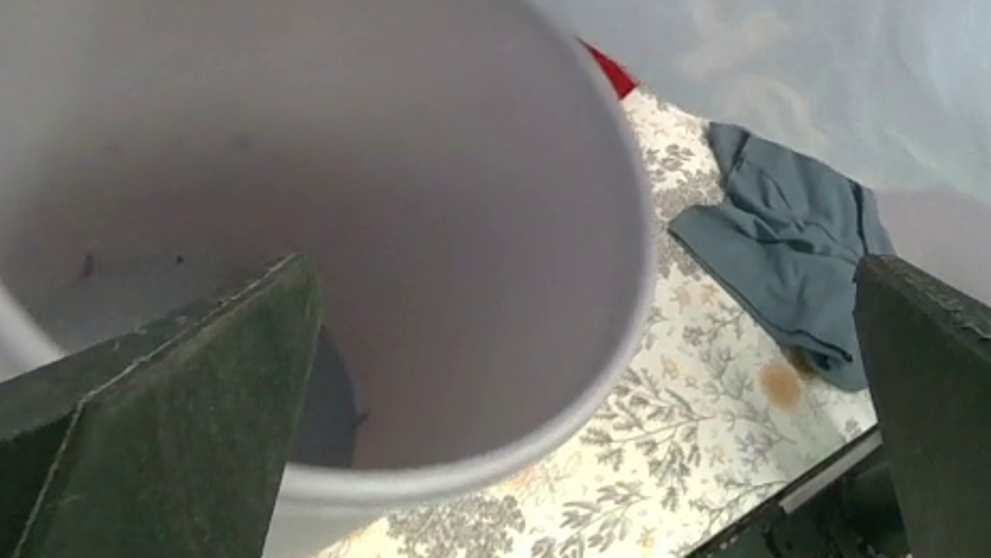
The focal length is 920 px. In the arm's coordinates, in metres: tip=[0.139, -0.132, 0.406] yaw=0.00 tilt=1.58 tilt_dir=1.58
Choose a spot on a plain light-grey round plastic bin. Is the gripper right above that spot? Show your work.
Plain light-grey round plastic bin: at (231, 78)
Going straight down, the gripper lands at: (339, 493)
Gap right in the image: about -0.054 m
Gap up in the image: about 0.215 m
Image right, in the arm's axes = (cos(yaw), sin(yaw)) = (cos(0.00), sin(0.00)) = (1.000, 0.000)
Image up, in the arm's axes = (-sin(yaw), cos(yaw)) = (0.000, 1.000)
Move = gap right * image right + gap up * image up = -0.054 * (1.000, 0.000) + 0.215 * (0.000, 1.000) = (-0.054, 0.215) m
Target = tip + move = (0.139, -0.132) + (-0.054, 0.215) = (0.085, 0.083) m
Distance to move = sqrt((-0.054)^2 + 0.215^2) = 0.222 m
Lined up (within 0.02 m)? 0.222 >= 0.02, so no
